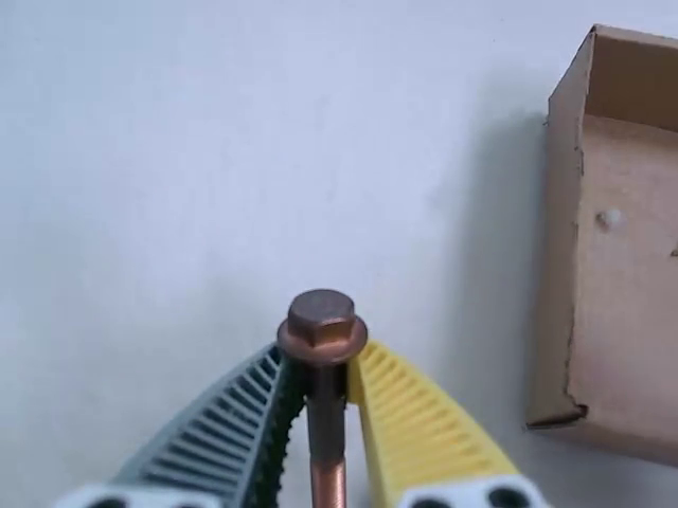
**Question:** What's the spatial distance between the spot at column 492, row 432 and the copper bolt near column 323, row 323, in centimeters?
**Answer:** 11 cm

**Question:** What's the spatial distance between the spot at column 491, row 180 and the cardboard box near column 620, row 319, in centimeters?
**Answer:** 9 cm

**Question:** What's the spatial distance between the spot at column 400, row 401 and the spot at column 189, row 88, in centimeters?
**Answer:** 22 cm

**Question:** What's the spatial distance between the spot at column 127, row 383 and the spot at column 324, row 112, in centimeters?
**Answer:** 16 cm

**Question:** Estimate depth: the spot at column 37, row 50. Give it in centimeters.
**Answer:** 26 cm

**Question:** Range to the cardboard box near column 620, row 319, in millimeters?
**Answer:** 203 mm

